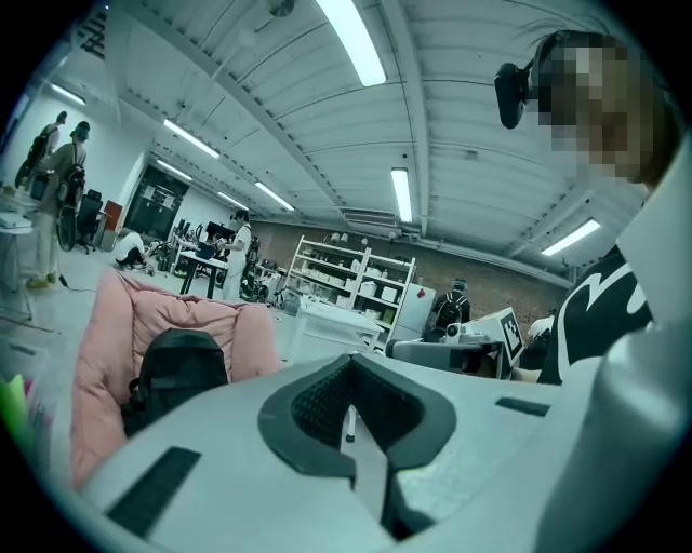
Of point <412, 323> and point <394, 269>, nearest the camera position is point <412, 323>.
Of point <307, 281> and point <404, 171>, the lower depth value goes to point <404, 171>.
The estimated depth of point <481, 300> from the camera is ten feet.
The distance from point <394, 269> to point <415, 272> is two feet.
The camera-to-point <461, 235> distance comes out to eleven feet.
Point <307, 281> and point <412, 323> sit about nine feet from each other.
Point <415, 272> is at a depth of twelve feet.
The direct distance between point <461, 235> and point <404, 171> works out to eight feet.
